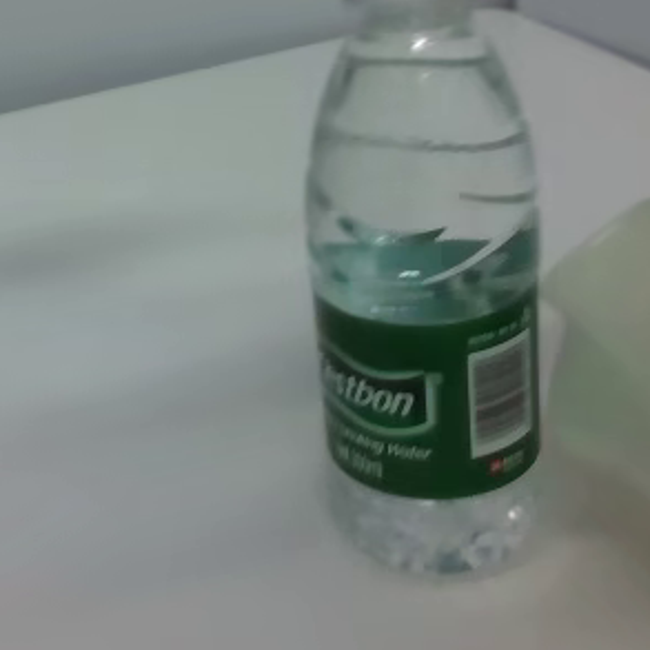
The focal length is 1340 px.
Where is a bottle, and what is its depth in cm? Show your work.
Position in the image: (422, 202)
Edge pixels: (309, 238), (537, 238)
Size in pixels = 537 - 309 = 228 px
True size ~ 5.7 cm
Depth = focal length * true size / size in pixels = 1340 * 5.7 / 228 = 33.5 cm
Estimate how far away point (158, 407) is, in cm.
46.1
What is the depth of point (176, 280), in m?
0.545
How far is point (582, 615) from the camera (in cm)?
34.8
